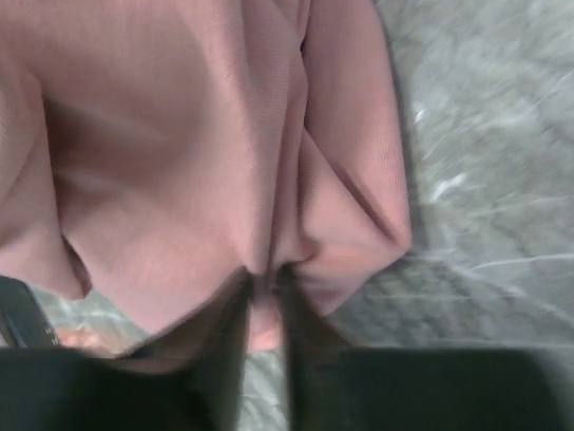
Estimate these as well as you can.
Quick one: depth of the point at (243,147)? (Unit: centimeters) Roughly 11.3 centimeters.
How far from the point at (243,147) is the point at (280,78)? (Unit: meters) Roughly 0.021 meters.
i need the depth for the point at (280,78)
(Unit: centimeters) Roughly 11.1 centimeters.
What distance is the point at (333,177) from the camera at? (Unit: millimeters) Roughly 123 millimeters.
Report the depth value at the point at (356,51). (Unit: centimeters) Roughly 11.5 centimeters.
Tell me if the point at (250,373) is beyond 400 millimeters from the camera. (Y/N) N.
